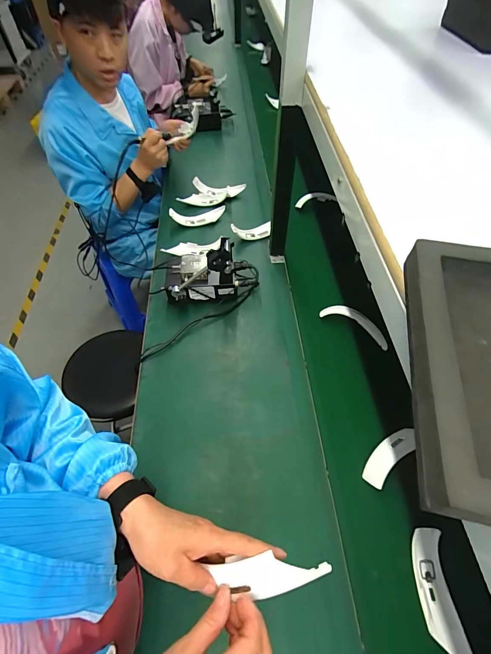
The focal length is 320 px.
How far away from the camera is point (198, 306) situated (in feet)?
2.818

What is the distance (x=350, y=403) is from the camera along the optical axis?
0.719 meters

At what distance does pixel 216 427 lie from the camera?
2.214 feet

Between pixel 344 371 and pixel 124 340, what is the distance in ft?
2.382

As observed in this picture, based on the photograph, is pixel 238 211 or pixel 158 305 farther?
pixel 238 211

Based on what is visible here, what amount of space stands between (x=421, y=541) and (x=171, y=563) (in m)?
0.456

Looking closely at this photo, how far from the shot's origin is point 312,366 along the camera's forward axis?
0.795 m

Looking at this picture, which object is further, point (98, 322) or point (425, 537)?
point (98, 322)

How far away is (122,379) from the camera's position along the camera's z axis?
105.3 centimetres

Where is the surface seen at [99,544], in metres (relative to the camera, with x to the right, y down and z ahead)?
(-0.124, 0.185, 0.275)

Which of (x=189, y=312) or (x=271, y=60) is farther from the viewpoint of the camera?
(x=271, y=60)

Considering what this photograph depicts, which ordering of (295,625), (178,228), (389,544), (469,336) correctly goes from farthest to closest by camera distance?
(178,228) > (389,544) > (295,625) > (469,336)

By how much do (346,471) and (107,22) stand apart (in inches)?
43.77

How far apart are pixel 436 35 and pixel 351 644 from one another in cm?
126.9

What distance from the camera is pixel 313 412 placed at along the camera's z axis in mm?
676

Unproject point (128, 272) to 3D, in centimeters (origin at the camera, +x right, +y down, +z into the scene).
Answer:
(-48.3, -22.5, 133.2)

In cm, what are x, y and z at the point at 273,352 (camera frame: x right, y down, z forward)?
(6.7, 6.0, 77.3)

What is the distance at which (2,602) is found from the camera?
0.183m

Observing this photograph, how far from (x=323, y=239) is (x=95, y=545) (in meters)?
1.060

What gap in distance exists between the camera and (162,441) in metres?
0.657

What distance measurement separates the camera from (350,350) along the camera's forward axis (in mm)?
774

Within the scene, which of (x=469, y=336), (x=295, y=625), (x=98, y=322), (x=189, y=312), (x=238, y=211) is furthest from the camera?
(x=98, y=322)

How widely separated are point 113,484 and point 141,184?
95.1 centimetres
